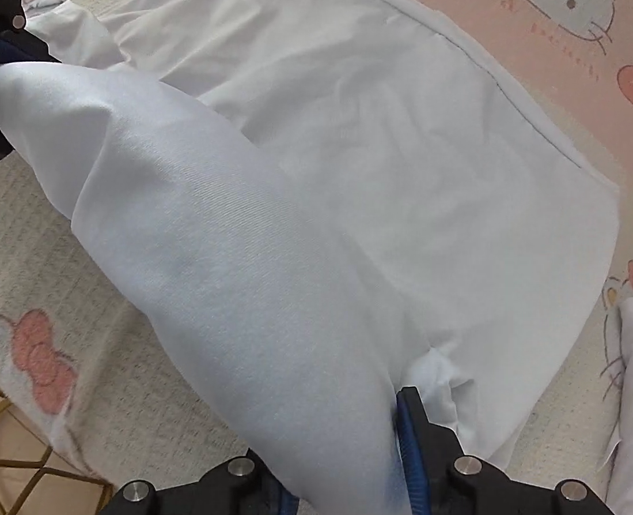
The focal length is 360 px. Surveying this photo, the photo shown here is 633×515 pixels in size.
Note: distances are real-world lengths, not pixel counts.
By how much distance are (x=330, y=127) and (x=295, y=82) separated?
0.030m

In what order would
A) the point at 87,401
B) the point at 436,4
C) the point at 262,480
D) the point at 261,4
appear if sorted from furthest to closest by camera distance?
the point at 436,4 > the point at 261,4 > the point at 87,401 > the point at 262,480

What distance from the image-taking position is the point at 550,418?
0.147 meters

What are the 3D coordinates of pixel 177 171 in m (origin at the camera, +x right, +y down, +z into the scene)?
(-0.035, -0.022, 0.081)

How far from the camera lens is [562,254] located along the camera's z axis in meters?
0.162

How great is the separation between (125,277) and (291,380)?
4.9 centimetres

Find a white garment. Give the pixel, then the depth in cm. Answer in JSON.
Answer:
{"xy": [369, 147], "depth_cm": 15.2}

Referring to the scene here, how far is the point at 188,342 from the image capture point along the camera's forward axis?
0.248 feet

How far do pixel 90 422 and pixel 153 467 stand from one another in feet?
0.115

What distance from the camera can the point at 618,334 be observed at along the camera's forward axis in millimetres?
172

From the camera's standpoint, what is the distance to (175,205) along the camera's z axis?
3.15 inches

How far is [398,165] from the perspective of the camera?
152 millimetres

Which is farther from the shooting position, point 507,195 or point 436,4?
point 436,4

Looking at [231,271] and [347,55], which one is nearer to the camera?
[231,271]

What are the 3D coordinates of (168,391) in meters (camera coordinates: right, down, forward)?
(-0.062, 0.053, 0.128)

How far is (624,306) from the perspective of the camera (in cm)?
17.4

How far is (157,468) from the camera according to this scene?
0.117 metres

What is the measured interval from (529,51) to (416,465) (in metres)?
0.346
